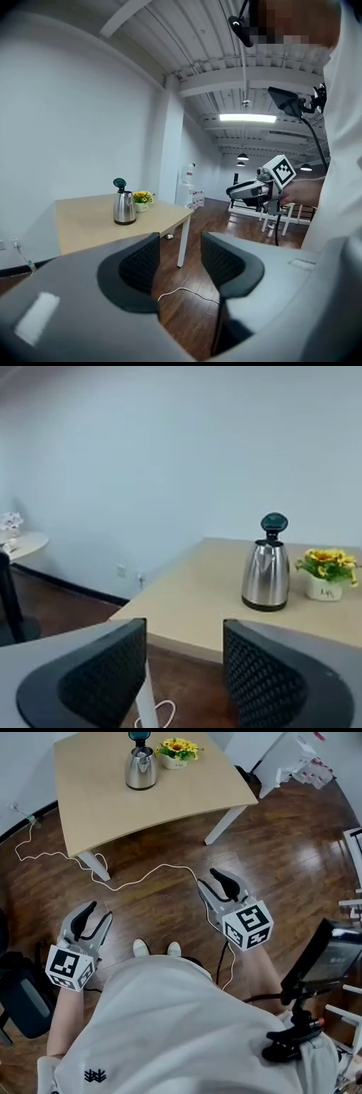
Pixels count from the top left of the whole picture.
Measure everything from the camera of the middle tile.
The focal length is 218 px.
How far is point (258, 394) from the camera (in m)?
1.22
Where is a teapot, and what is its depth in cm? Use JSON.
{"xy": [265, 575], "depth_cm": 60.9}
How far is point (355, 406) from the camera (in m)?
1.01
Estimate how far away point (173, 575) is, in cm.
91.7
